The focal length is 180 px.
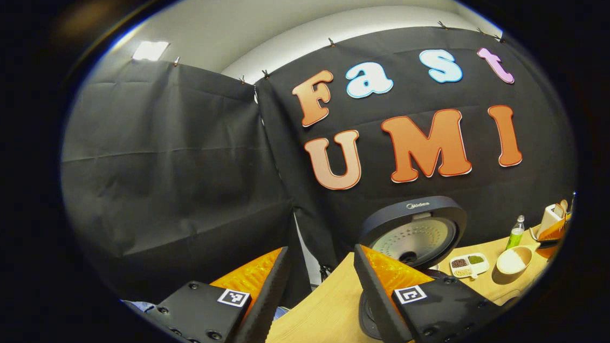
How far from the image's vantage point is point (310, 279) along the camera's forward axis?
122.5 centimetres

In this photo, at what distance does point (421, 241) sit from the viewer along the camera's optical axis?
26.6cm

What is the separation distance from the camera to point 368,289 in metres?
0.083

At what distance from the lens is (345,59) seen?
0.771m

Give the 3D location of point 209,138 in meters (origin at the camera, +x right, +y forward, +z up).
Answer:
(-0.474, 0.744, 0.185)

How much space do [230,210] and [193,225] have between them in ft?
0.679

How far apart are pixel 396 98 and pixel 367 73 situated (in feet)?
0.769

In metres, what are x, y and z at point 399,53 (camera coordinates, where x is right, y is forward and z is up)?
(0.467, 0.582, 0.698)

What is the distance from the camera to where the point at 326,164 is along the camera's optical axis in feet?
3.066

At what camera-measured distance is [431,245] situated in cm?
26.0

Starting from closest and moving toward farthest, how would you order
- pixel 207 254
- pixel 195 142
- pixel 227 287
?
pixel 227 287
pixel 207 254
pixel 195 142

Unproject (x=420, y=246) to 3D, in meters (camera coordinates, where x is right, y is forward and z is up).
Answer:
(0.242, 0.272, -0.182)

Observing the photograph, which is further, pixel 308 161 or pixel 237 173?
pixel 308 161

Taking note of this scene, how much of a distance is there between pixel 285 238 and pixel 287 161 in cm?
56.1

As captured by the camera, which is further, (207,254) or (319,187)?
(319,187)

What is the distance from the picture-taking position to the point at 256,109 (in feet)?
3.733

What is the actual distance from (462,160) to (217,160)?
1.101 m

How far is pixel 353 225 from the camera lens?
900 mm

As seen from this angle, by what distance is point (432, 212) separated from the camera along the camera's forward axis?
21.0 cm

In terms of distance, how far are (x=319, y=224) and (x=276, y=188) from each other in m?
0.390

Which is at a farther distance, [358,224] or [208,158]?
[358,224]

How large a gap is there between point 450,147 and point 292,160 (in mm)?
873

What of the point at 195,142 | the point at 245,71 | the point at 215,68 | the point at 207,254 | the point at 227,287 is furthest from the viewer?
the point at 215,68
